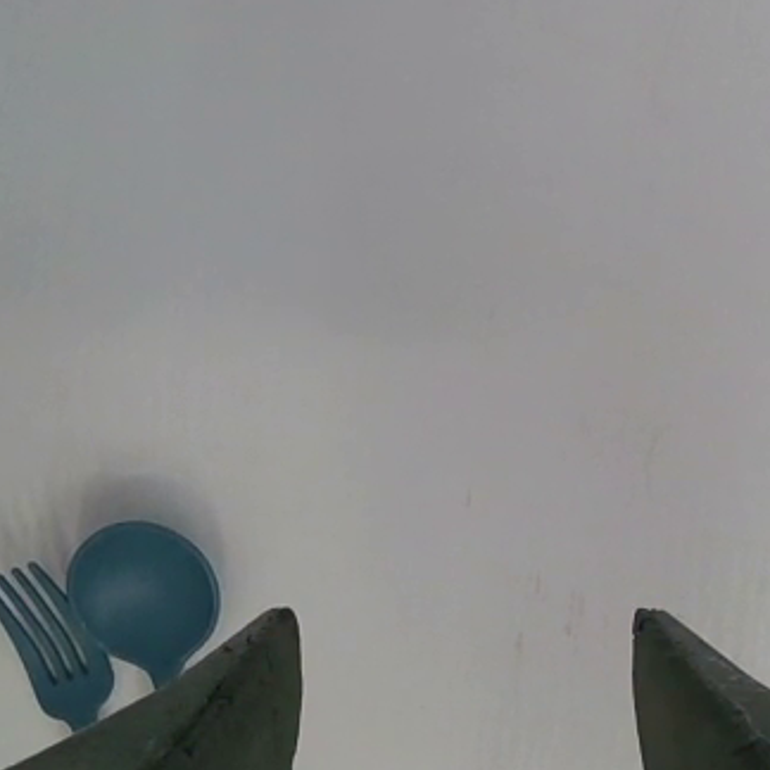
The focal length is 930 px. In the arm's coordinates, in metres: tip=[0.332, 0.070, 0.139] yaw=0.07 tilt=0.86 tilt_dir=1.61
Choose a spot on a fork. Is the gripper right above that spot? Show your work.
Fork: at (67, 666)
Spot straight below the gripper: (456, 573)
Offset right in the picture ≈ -0.113 m
Offset up in the picture ≈ -0.026 m
Picture right, in the arm's axes = (cos(yaw), sin(yaw)) = (cos(0.07), sin(0.07)) = (0.998, 0.070)
Picture up, in the arm's axes = (-sin(yaw), cos(yaw)) = (-0.070, 0.998)
Move = offset right × picture right + offset up × picture up = -0.113 × (0.998, 0.070) + (-0.026) × (-0.070, 0.998) = (-0.111, -0.034) m
Goal = tip + move = (0.332, 0.070) + (-0.111, -0.034) = (0.221, 0.036) m
Distance to move = √((-0.111)² + (-0.034)²) = 0.116 m
Lined up (within 0.02 m)? 0.116 ≥ 0.02, so no
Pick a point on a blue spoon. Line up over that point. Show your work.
Blue spoon: at (146, 595)
Spot straight below the gripper: (456, 573)
Offset right in the picture ≈ -0.086 m
Offset up in the picture ≈ -0.004 m
Picture right, in the arm's axes = (cos(yaw), sin(yaw)) = (cos(0.07), sin(0.07)) = (0.998, 0.070)
Picture up, in the arm's axes = (-sin(yaw), cos(yaw)) = (-0.070, 0.998)
Move = offset right × picture right + offset up × picture up = -0.086 × (0.998, 0.070) + (-0.004) × (-0.070, 0.998) = (-0.086, -0.010) m
Goal = tip + move = (0.332, 0.070) + (-0.086, -0.010) = (0.246, 0.060) m
Distance to move = √((-0.086)² + (-0.010)²) = 0.087 m
Lined up before moving (within 0.02 m)? 0.087 ≥ 0.02, so no
